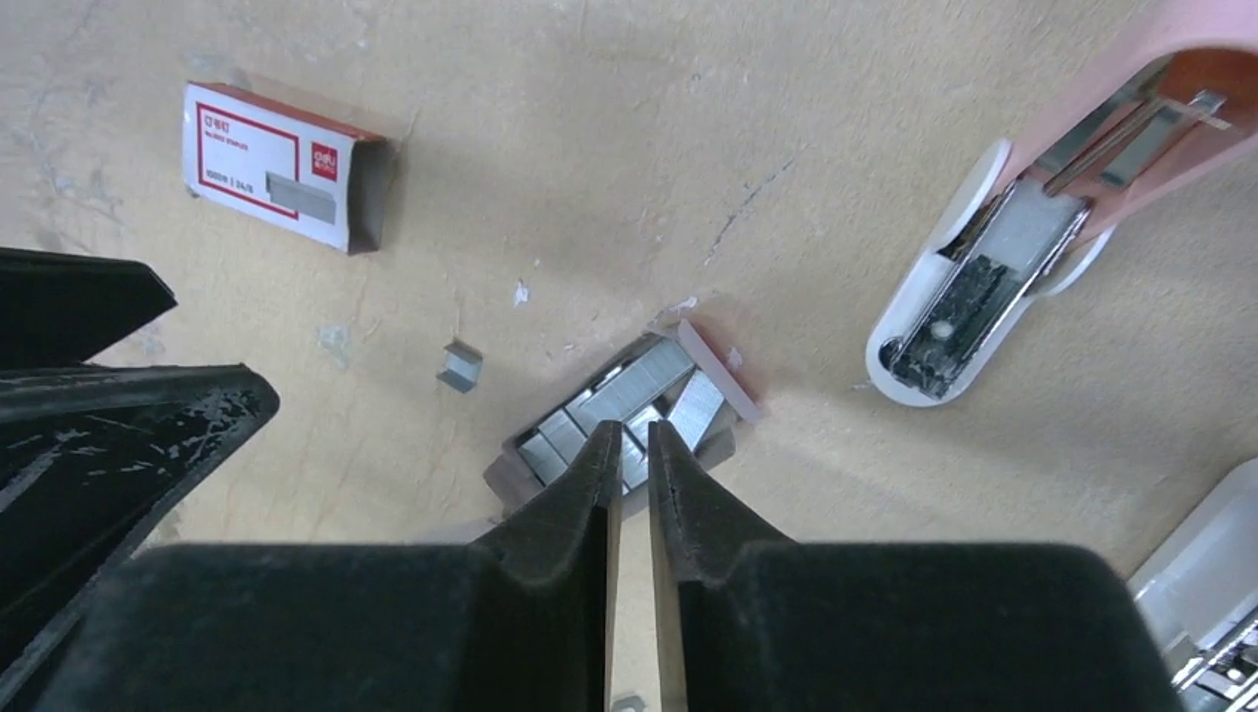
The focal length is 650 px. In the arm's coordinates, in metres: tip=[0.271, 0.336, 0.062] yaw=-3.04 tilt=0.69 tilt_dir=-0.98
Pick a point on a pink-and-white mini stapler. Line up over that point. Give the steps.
Pink-and-white mini stapler: at (1150, 119)
Where the gripper would land: (690, 376)
Error right in the picture ≈ 0.087 m
Error up in the picture ≈ 0.066 m
Picture right, in the arm's axes = (cos(yaw), sin(yaw)) = (cos(-3.04), sin(-3.04)) = (-0.995, -0.101)
Picture up, in the arm's axes = (-sin(yaw), cos(yaw)) = (0.101, -0.995)
Move = error right × picture right + error up × picture up = 0.087 × (-0.995, -0.101) + 0.066 × (0.101, -0.995) = (-0.080, -0.074) m
Goal = tip + move = (0.271, 0.336) + (-0.080, -0.074) = (0.191, 0.262) m
Distance to move = √((-0.080)² + (-0.074)²) = 0.109 m
Lined up already (within 0.02 m)? 0.109 ≥ 0.02, so no
